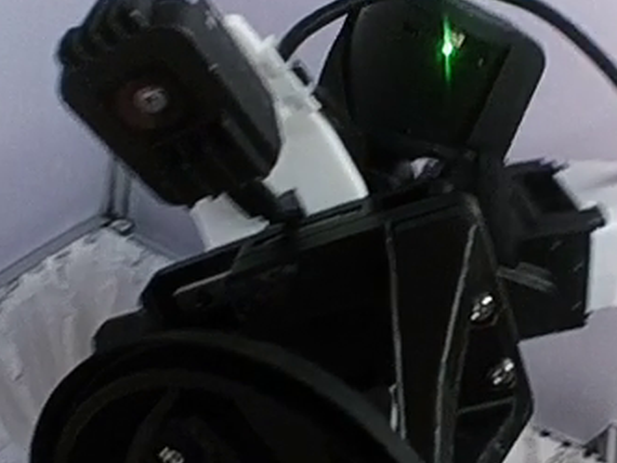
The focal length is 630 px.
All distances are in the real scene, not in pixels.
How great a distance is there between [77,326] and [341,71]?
0.224 metres

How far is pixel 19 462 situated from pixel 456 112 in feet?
1.533

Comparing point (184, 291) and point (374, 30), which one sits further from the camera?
point (374, 30)

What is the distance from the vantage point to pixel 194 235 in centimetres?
84.1

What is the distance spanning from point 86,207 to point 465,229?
2.527ft

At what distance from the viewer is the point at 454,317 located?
5.07 inches

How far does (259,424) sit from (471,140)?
0.155 meters

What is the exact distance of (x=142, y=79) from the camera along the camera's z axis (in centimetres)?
13.3

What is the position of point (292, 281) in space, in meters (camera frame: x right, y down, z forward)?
(-0.004, 0.013, 0.162)

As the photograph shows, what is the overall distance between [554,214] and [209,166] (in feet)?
0.545

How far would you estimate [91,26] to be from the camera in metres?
0.125

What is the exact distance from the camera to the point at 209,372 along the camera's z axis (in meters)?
0.100

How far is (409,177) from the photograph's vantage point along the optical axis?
0.761 ft

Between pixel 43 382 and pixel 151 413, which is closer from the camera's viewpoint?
pixel 151 413

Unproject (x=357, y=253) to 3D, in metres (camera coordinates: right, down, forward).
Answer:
(0.012, 0.006, 0.157)

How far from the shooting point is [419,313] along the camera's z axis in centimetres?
13.2

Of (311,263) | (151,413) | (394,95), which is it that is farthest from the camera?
(394,95)

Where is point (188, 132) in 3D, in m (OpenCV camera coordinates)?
(-0.028, -0.023, 0.144)

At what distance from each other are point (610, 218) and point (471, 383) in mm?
140

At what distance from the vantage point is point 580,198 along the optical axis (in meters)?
0.264

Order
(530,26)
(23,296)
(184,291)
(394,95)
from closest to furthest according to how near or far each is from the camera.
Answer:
(184,291) < (394,95) < (23,296) < (530,26)

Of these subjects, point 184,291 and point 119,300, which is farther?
point 119,300

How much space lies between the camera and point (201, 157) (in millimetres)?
150
